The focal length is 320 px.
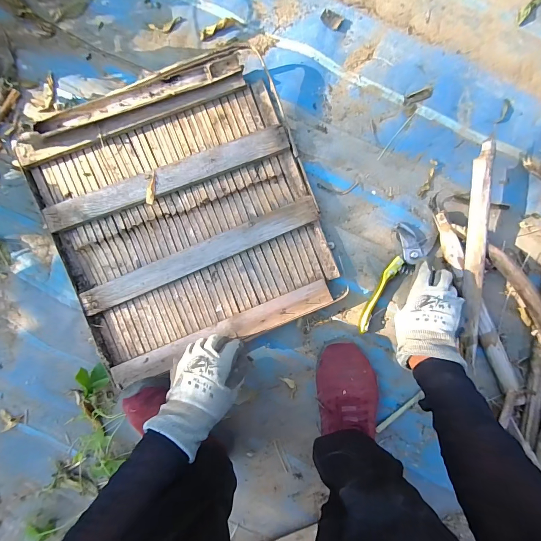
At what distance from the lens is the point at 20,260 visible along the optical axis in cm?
52.5

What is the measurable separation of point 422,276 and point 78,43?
0.650 m

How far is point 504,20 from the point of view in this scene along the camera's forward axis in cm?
50.7

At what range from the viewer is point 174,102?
0.476 metres

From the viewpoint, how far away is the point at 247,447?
53.7 cm

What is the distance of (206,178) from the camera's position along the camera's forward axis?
0.502 meters

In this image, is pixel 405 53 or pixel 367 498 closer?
pixel 367 498

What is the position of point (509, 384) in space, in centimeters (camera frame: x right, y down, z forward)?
(37.3, 18.0, 50.3)

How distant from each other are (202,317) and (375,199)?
0.332m

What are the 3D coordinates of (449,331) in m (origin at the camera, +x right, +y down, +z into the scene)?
(0.232, 0.081, 0.417)

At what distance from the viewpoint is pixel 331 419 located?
18.44 inches

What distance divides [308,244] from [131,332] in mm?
317

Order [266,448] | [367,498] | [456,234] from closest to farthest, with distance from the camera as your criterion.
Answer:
[367,498] → [456,234] → [266,448]

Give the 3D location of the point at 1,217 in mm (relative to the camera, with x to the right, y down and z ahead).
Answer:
(-457, -89, 522)

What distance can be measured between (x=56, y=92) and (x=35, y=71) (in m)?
0.055

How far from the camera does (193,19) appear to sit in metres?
0.512

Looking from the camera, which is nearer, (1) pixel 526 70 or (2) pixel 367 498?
(2) pixel 367 498

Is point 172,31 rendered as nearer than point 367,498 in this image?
No

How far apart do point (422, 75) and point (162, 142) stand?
0.413 metres

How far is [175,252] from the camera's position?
499 millimetres

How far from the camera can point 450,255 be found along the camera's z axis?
49.2 centimetres

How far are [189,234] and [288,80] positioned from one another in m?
0.281

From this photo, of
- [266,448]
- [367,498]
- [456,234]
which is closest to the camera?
[367,498]
